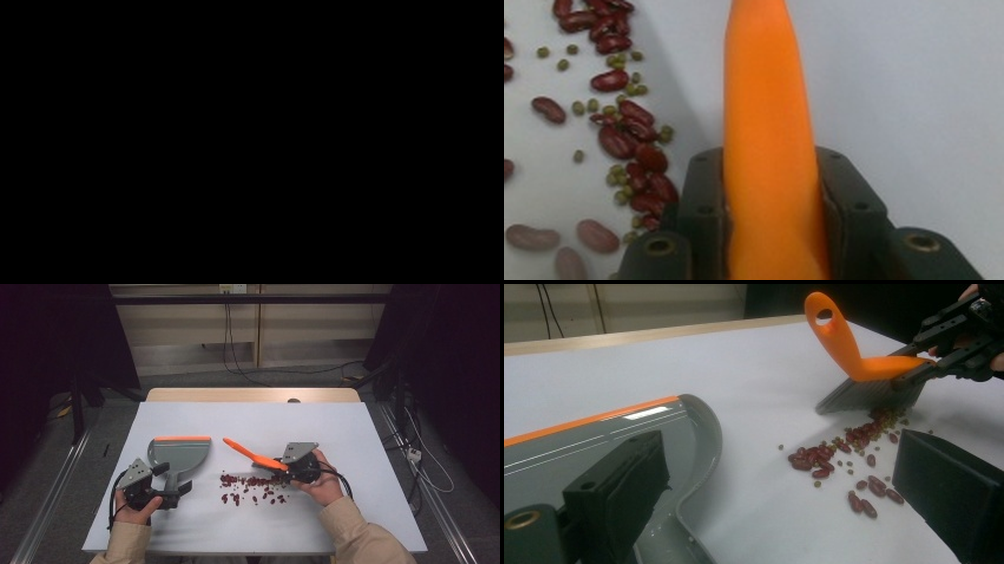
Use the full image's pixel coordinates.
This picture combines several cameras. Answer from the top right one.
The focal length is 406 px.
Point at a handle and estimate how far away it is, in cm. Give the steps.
Position in the image: (767, 103)
Edge pixels: (724, 157), (815, 157)
Size in the image = 815 − 724 = 91 px
Actual size ≈ 2.0 cm
Distance = focal length × actual size / size in the image = 406 × 2.0 / 91 = 8.9 cm
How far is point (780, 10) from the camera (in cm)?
9.7
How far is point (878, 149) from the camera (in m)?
0.192
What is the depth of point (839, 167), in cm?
9.3
